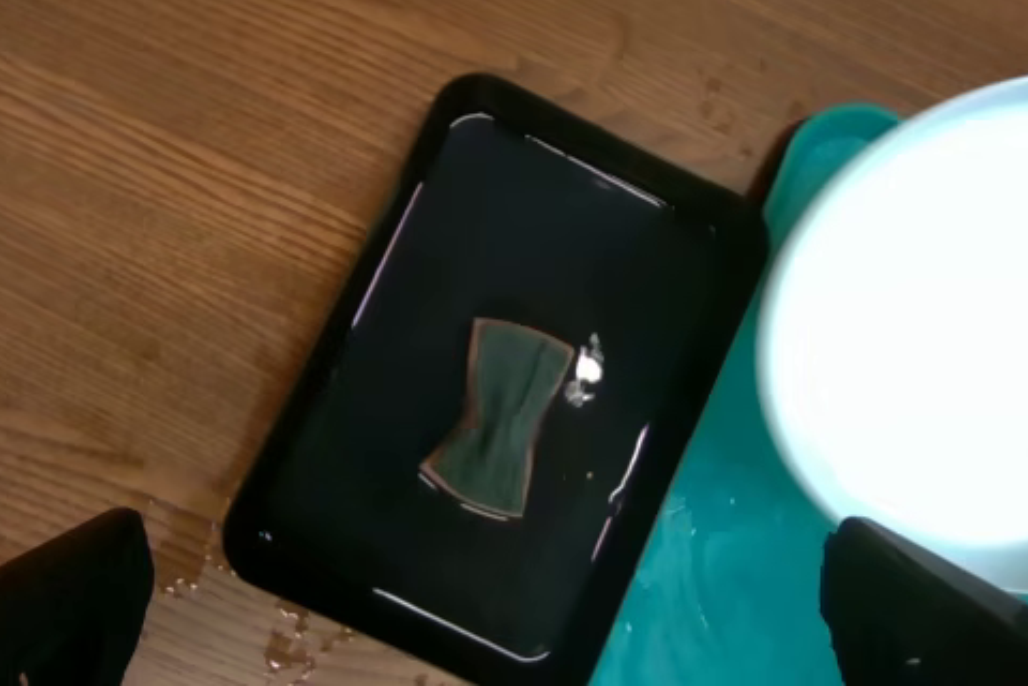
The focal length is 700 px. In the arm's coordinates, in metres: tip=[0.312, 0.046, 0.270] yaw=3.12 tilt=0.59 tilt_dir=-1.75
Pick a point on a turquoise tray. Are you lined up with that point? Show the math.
Turquoise tray: pixel (716, 624)
Going straight down, the gripper lands at: (432, 428)
Offset right in the picture ~ 0.153 m
Offset up in the picture ~ -0.102 m
Picture right, in the arm's axes = (cos(yaw), sin(yaw)) = (cos(3.12), sin(3.12)) = (-1.000, 0.022)
Picture up, in the arm's axes = (-sin(yaw), cos(yaw)) = (-0.022, -1.000)
Move = offset right * picture right + offset up * picture up = 0.153 * (-1.000, 0.022) + (-0.102) * (-0.022, -1.000) = (-0.151, 0.105) m
New position = tip + move = (0.312, 0.046) + (-0.151, 0.105) = (0.161, 0.151) m
Distance to move = sqrt((-0.151)**2 + 0.105**2) = 0.184 m
Lined up (within 0.02 m)? 0.184 >= 0.02, so no
